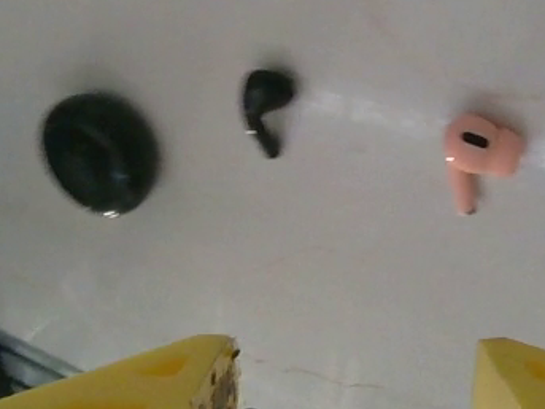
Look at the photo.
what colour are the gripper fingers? yellow
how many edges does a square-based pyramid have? A square-based pyramid has eight edges.
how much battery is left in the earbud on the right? can't tell from the photo
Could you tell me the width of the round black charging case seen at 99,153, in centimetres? roughly 4.8 cm
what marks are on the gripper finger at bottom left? dark specks and scuffs near the tip
